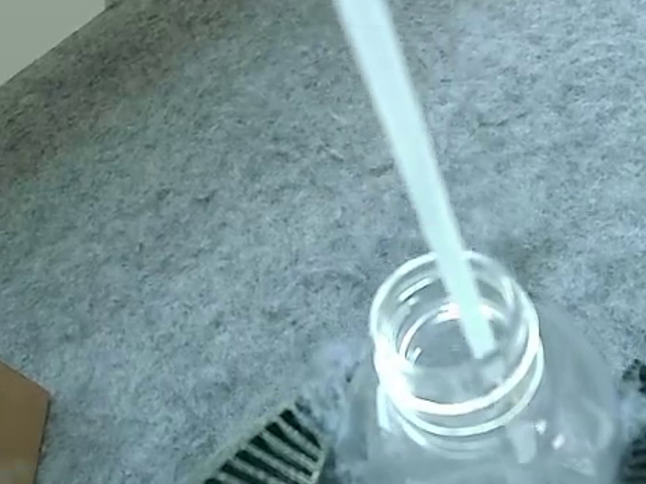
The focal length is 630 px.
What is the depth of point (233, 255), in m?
0.28
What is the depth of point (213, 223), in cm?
29.9
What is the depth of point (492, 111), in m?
0.30
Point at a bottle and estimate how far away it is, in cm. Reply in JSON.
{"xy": [487, 458], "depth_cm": 10.9}
